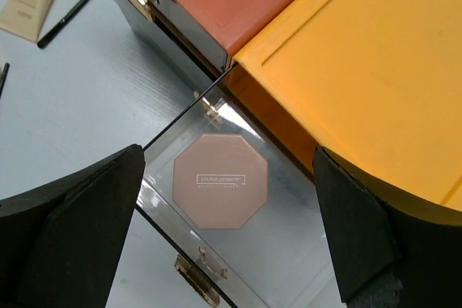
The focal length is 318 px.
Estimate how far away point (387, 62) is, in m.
0.196
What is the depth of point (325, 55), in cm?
19.2
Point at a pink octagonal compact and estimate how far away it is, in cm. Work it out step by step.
Pixel: (221, 180)
Endpoints: (173, 180), (267, 180)
Size in pixels = 267 - 173 = 94 px
Actual size: about 6.3 cm
Depth = focal length * actual size / size in pixels = 318 * 6.3 / 94 = 21.3 cm
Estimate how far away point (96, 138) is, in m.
0.393
